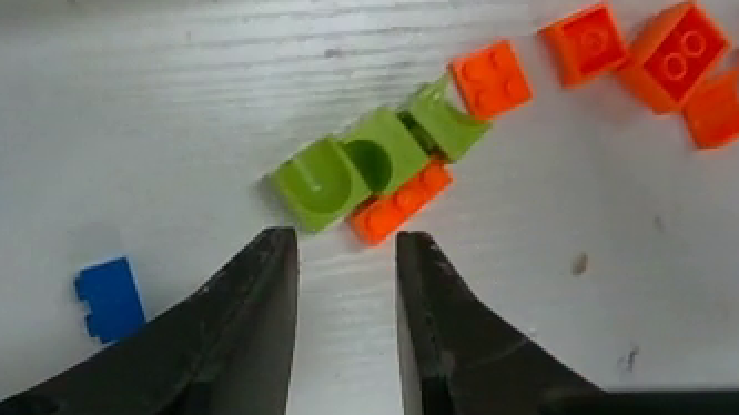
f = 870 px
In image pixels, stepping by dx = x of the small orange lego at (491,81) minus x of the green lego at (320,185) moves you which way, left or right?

right

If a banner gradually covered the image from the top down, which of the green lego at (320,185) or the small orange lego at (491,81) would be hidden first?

the small orange lego

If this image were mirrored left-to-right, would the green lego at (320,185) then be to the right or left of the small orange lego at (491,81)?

right

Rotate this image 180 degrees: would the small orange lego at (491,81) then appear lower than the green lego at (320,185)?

yes

